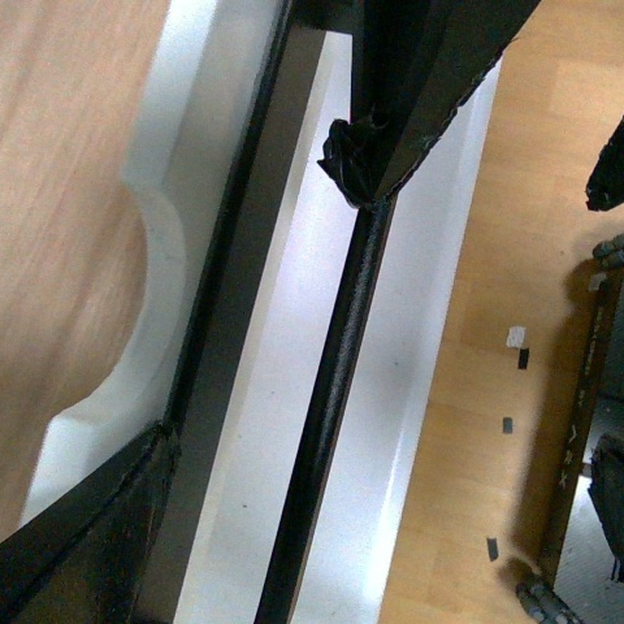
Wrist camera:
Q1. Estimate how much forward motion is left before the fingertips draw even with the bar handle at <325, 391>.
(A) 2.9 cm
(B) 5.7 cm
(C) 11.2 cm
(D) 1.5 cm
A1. D

